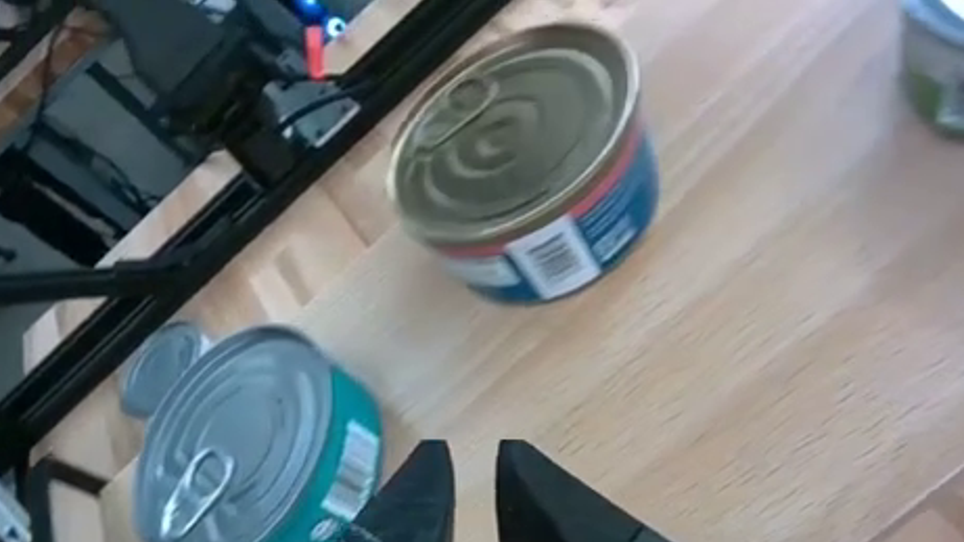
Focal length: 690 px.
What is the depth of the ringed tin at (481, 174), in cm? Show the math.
Real size ≈ 8.3 cm
Opposite edges: (389, 191), (649, 145)
Apparent size = √((649 - 389)² + (191 - 145)²) = 264 px
Distance from the camera = focal length · real size / apparent size = 690 · 8.3 / 264 = 21.7 cm
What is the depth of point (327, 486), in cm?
20.7
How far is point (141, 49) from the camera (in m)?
0.50
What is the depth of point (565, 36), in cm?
21.2
